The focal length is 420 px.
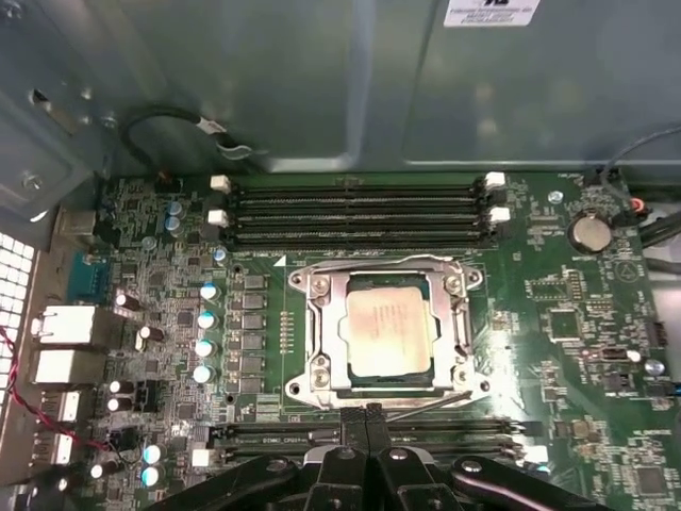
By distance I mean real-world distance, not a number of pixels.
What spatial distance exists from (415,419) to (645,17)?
0.185m

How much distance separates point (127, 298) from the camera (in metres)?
0.211

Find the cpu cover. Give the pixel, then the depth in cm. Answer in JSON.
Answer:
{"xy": [460, 325], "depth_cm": 21.3}

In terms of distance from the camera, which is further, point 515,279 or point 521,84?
point 515,279

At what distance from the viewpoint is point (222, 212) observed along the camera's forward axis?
0.216 m

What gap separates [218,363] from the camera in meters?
0.211

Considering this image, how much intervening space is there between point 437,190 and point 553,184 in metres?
0.069

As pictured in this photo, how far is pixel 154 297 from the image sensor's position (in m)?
0.222

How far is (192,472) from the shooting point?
190mm

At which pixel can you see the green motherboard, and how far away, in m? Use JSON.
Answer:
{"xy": [575, 351], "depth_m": 0.214}

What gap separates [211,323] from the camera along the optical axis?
210 millimetres

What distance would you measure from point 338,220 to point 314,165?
0.122ft

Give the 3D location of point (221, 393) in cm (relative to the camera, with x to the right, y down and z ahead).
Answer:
(-5.7, 6.6, 20.8)

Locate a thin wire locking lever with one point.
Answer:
(430, 408)

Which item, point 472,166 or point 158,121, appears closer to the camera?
point 158,121

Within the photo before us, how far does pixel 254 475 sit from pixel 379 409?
6.0cm

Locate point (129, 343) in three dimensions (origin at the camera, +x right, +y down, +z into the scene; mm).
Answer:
(-107, 43, 215)

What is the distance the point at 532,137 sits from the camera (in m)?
0.215

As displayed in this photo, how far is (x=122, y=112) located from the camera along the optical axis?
189 millimetres

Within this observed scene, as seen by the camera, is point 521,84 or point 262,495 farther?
point 521,84
